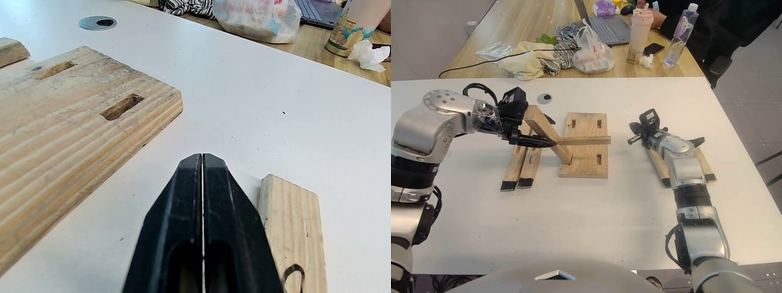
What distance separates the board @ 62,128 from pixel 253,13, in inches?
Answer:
Approx. 15 inches
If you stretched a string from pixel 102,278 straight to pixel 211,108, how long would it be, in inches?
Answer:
Approx. 7 inches
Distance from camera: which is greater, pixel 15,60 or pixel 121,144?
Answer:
Pixel 15,60
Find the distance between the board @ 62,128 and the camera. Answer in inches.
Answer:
Approx. 5 inches
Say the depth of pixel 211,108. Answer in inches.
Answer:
Approx. 8 inches
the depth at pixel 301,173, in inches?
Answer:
Approx. 7 inches
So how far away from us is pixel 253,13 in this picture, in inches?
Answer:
Approx. 14 inches
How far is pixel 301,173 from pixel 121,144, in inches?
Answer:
Approx. 6 inches
